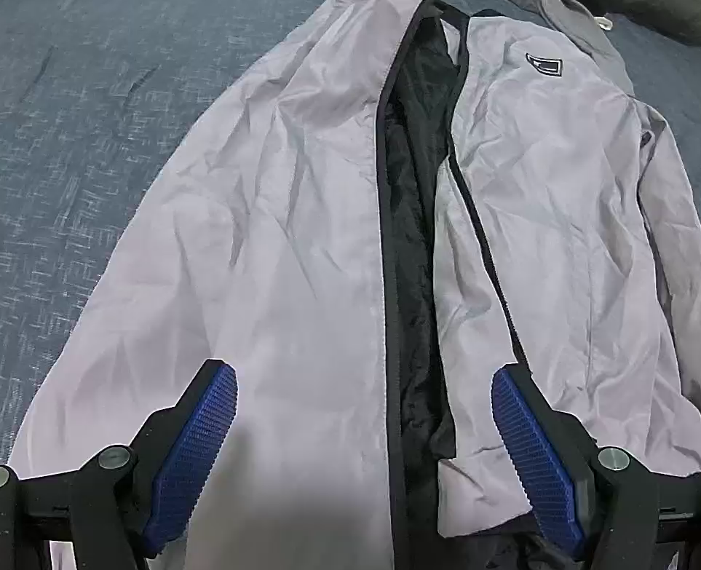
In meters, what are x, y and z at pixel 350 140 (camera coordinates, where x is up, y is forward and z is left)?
(0.108, 0.325, 0.000)

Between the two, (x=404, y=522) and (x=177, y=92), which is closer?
(x=404, y=522)

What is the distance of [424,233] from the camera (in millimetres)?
301

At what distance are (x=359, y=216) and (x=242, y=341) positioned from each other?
11.9 cm

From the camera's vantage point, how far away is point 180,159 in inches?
11.04

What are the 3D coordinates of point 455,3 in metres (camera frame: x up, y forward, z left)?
(0.438, 0.584, -0.164)

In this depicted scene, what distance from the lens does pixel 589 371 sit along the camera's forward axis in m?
0.274

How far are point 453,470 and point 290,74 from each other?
32.2 centimetres

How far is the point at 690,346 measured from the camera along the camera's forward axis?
0.279 metres

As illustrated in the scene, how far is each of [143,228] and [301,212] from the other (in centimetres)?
9.9

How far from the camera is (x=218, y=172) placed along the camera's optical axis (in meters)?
0.284

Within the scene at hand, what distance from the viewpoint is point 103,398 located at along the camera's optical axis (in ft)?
0.636

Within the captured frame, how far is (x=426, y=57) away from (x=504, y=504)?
371 mm

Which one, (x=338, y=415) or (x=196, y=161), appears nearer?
(x=338, y=415)

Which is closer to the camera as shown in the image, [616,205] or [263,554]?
[263,554]

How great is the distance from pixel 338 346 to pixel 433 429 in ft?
0.235

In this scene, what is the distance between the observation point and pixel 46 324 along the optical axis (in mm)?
225

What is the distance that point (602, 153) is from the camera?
13.53 inches

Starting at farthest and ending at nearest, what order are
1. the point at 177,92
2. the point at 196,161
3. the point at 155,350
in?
the point at 177,92, the point at 196,161, the point at 155,350

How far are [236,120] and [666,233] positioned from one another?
0.368 meters

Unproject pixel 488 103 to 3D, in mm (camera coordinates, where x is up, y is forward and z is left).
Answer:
(164, 370, -127)

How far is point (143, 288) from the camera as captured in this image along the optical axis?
23.2 cm

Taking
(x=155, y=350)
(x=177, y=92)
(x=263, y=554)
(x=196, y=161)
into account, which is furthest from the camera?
(x=177, y=92)
